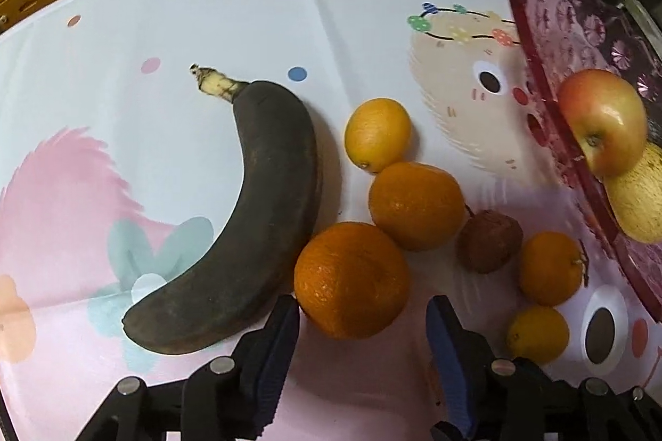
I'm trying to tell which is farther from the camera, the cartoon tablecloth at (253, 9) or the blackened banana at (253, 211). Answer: I think the cartoon tablecloth.
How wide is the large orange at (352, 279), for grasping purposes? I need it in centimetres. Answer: 4.2 centimetres, roughly.
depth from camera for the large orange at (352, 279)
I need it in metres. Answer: Roughly 0.109 metres from the viewpoint.
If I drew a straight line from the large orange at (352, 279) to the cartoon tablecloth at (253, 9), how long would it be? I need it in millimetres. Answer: That's roughly 179 millimetres.
